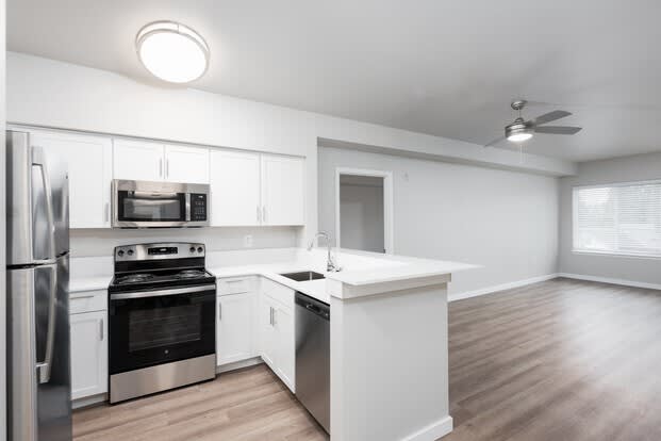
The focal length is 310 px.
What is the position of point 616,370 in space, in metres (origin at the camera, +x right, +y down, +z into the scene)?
(2.64, 1.38, 2.88)

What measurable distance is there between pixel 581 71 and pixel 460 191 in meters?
2.87

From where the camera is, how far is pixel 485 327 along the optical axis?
398 centimetres

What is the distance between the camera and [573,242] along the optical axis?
713 centimetres

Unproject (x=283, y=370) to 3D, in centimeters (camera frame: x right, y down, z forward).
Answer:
(-37, 120, 249)

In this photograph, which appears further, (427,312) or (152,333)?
(152,333)

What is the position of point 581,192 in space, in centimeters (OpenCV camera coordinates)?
(568, -64, 705)

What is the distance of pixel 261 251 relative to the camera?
3.59 meters

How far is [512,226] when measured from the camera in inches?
246

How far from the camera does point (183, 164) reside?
9.63 feet

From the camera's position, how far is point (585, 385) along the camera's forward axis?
103 inches

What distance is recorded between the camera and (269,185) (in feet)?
11.1

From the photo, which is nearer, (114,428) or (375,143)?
(114,428)

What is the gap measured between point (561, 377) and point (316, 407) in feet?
7.35

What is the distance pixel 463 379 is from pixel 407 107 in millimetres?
2786

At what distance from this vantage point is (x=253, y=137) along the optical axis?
129 inches

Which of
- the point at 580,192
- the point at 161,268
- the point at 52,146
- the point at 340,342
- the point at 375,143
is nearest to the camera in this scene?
the point at 340,342

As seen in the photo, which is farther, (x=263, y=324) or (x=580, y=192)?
(x=580, y=192)

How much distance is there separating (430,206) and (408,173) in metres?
0.69

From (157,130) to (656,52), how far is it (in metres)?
4.06

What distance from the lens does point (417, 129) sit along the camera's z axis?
4344 mm

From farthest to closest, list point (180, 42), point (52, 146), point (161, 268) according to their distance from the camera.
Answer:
point (161, 268) > point (52, 146) > point (180, 42)

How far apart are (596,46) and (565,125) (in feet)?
7.15
